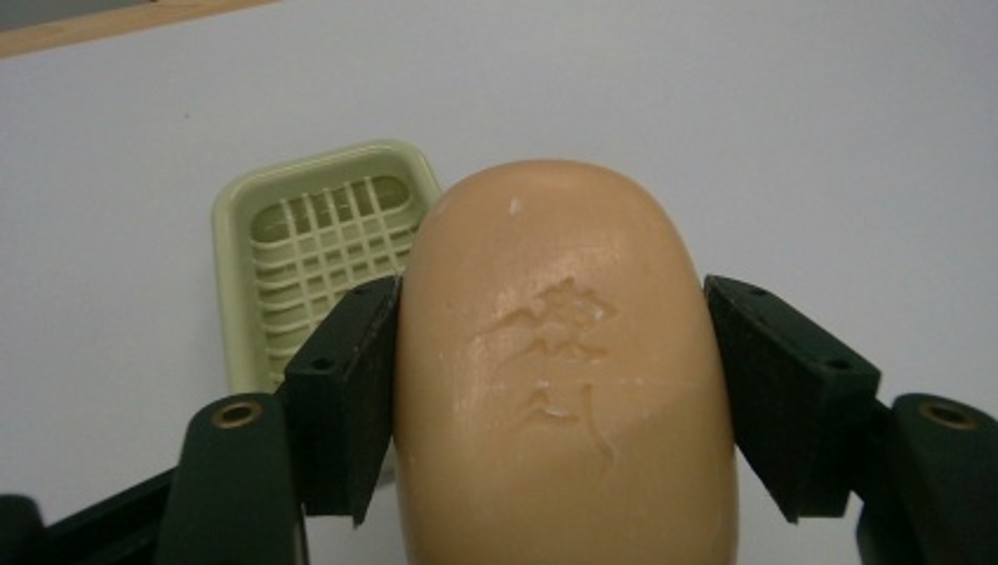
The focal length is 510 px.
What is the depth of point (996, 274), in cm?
21.8
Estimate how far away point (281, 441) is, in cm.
6.1
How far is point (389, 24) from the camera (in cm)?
30.8
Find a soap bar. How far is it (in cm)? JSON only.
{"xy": [566, 446], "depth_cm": 7.0}
